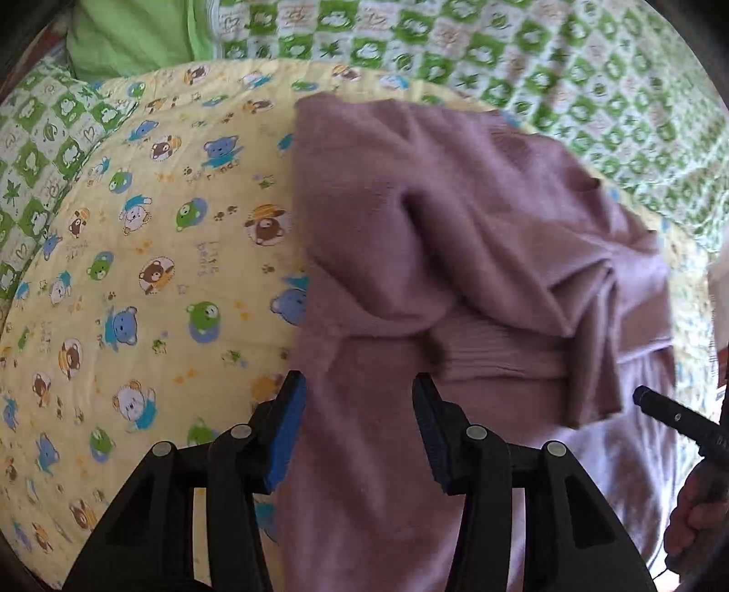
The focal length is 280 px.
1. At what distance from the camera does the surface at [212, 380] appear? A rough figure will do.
About 0.16 m from the camera.
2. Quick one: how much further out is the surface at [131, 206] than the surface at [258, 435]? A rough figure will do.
Roughly 0.11 m farther from the camera.
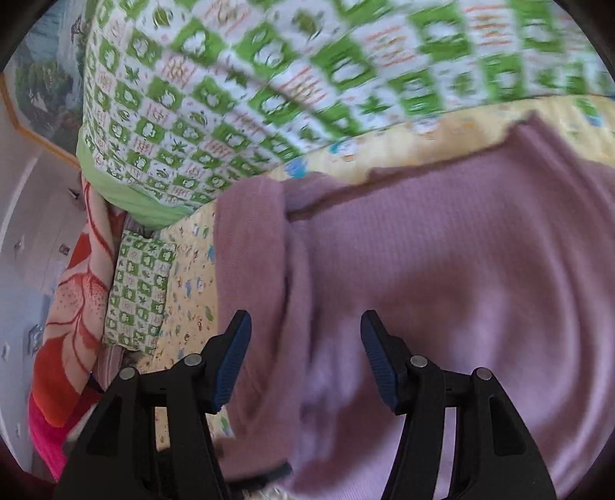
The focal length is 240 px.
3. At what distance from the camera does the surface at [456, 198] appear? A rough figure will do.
About 0.11 m from the camera.
